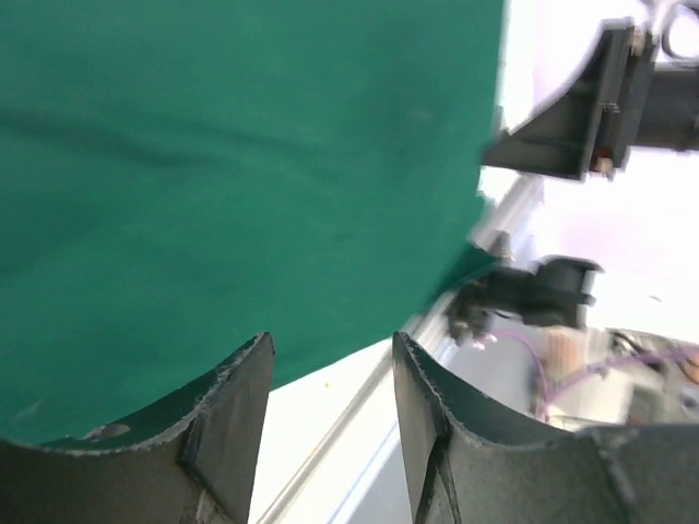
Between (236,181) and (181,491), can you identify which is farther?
(236,181)

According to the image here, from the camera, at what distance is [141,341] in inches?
9.07

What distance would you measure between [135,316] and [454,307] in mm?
415

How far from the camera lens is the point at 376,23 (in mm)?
342

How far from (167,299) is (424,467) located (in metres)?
0.196

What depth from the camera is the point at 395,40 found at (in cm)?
36.7

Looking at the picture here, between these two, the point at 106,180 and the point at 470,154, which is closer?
the point at 106,180

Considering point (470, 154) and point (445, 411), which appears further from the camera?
point (470, 154)

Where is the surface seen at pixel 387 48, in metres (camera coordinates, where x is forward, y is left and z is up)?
(0.359, -0.026, 0.184)

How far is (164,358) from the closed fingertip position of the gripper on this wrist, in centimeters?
14.2

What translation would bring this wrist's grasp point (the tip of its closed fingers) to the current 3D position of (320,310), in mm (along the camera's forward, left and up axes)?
(200, 21, -12)

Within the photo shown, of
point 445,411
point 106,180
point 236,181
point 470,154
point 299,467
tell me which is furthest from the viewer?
point 470,154

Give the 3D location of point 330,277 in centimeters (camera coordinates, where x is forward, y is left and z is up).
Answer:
(35.0, 2.2, -1.0)

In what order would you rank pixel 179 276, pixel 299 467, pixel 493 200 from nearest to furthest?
pixel 179 276
pixel 299 467
pixel 493 200

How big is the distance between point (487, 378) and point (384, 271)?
42.2 centimetres

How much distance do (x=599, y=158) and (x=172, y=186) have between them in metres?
0.286

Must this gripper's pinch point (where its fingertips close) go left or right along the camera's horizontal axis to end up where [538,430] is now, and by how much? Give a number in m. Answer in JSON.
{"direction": "right", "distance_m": 0.037}

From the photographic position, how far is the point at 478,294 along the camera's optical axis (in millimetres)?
589

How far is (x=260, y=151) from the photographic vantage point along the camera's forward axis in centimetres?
27.3

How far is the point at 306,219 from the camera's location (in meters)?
0.316

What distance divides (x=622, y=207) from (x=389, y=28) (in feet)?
1.882

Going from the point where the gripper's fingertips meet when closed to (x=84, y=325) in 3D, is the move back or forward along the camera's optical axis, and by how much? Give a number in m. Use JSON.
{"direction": "forward", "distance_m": 0.058}

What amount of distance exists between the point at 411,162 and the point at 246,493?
1.189ft

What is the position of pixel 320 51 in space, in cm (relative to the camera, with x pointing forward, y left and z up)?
(29.9, 2.6, 15.1)

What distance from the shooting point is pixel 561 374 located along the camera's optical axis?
952mm

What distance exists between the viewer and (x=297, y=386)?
0.344m

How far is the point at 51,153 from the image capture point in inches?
7.22
